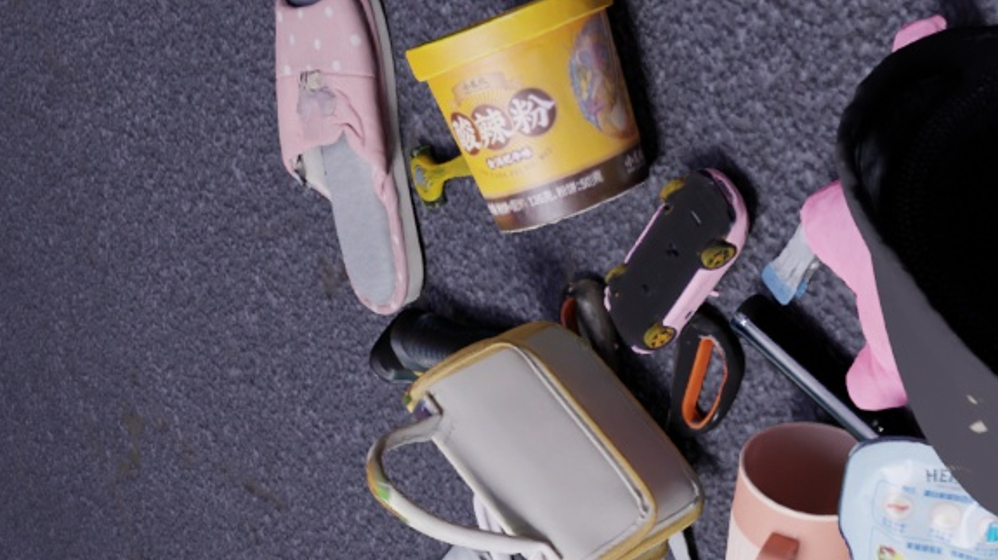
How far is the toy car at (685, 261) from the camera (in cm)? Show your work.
Opposite edges: (730, 179), (623, 342)
Physical span ≈ 11.0 cm
Span in pixels = √((730 - 623)² + (342 - 179)²) = 195 px
Focal length ≈ 1590 px
Depth = focal length × physical span / span in pixels = 1590 × 11.0 / 195 = 89.7 cm
